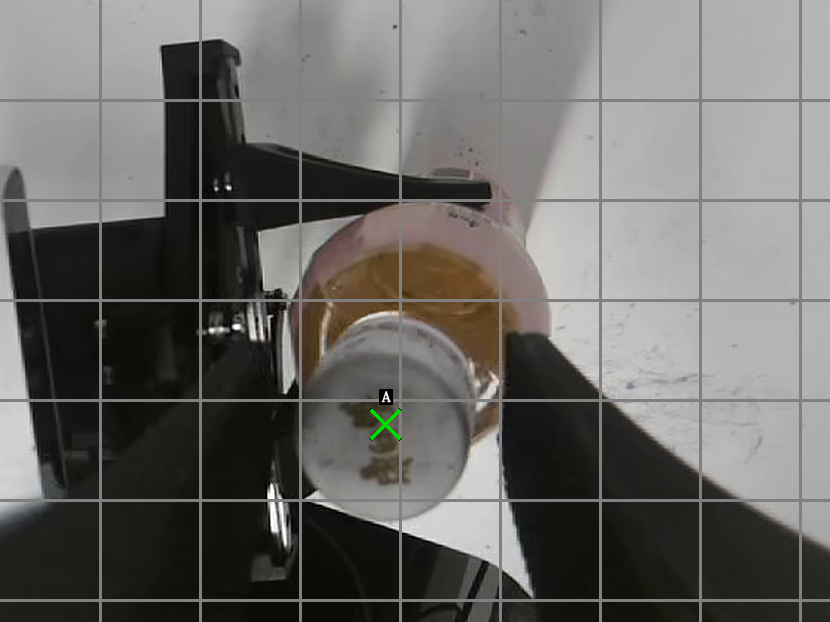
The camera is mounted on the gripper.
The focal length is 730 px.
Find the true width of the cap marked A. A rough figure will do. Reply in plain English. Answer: Measured across, the cap marked A comes to 28 millimetres.
